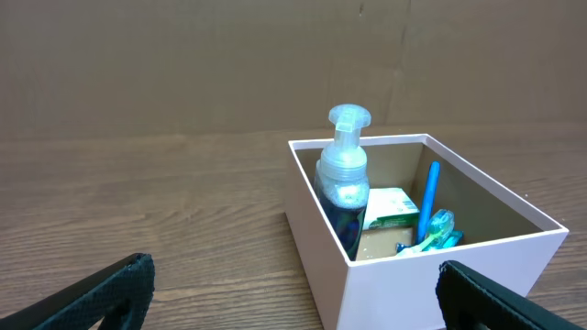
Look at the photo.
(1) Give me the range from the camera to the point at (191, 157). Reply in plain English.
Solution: It's about 0.513 m away.
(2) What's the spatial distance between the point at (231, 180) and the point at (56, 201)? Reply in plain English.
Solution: My estimate is 0.231 m.
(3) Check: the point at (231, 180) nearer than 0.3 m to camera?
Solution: No
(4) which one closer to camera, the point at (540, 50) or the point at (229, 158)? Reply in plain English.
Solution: Going with the point at (229, 158).
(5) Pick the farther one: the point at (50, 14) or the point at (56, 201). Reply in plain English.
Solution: That's the point at (50, 14).
